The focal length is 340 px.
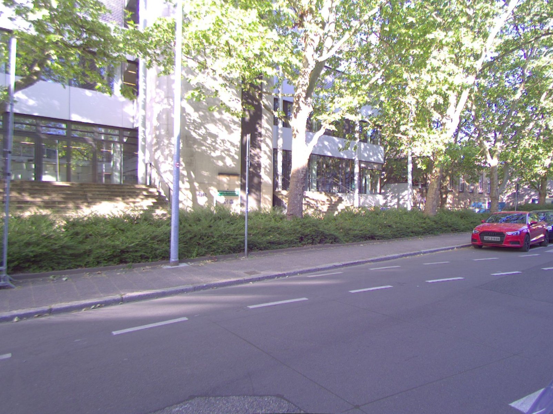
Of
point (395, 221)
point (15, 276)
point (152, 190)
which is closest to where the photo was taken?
point (15, 276)

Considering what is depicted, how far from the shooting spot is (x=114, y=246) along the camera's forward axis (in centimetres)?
767

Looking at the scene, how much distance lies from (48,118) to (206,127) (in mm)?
7926

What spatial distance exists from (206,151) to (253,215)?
7213 millimetres

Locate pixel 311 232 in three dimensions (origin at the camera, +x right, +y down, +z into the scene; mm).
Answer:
(1128, 776, 11007)

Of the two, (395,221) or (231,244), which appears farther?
(395,221)

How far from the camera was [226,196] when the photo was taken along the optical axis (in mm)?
18162

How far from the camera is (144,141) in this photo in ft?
54.6

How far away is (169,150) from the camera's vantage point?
16.7 meters

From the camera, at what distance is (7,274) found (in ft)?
21.0

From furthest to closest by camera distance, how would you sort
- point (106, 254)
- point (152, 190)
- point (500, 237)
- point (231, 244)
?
point (152, 190) > point (500, 237) > point (231, 244) > point (106, 254)

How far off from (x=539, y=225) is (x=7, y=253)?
51.9 ft

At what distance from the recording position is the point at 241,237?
9.45 m

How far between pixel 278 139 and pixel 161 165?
24.9ft

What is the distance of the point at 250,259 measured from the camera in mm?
8852

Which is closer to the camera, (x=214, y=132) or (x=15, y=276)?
(x=15, y=276)

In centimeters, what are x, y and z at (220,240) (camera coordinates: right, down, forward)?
(-149, 86, 928)

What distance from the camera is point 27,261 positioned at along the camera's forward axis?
22.3ft

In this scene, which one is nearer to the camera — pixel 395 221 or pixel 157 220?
pixel 157 220

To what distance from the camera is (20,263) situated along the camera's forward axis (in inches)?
263

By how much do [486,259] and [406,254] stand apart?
87.3 inches

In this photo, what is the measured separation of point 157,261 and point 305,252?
4098 millimetres

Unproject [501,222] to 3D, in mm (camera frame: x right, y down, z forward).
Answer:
(8351, 549, 12337)
